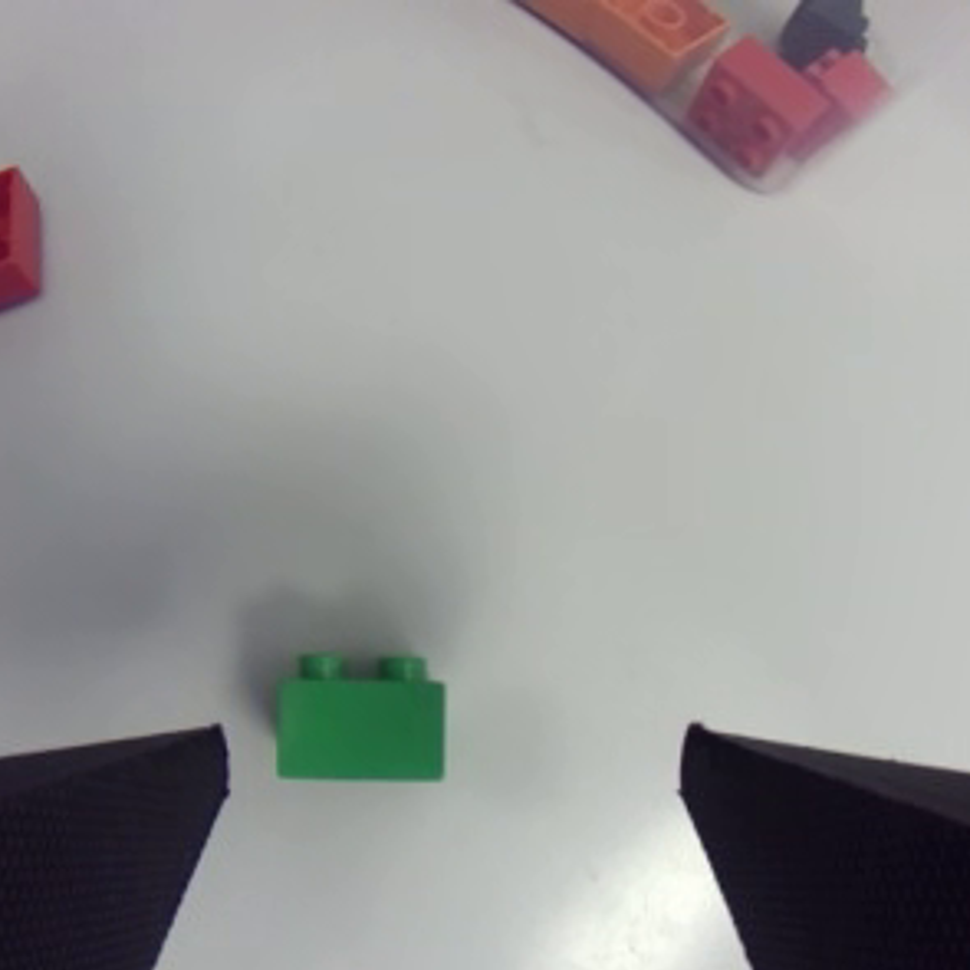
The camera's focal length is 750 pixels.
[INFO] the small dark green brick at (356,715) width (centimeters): 2.1
